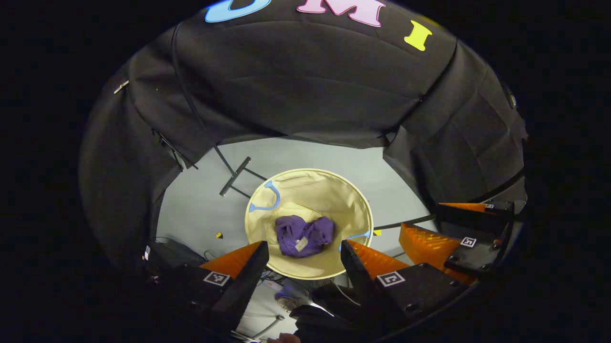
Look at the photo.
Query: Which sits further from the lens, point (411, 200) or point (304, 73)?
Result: point (411, 200)
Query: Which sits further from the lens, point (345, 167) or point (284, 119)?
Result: point (345, 167)
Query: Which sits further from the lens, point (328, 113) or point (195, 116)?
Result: point (328, 113)
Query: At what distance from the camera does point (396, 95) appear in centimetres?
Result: 66.1
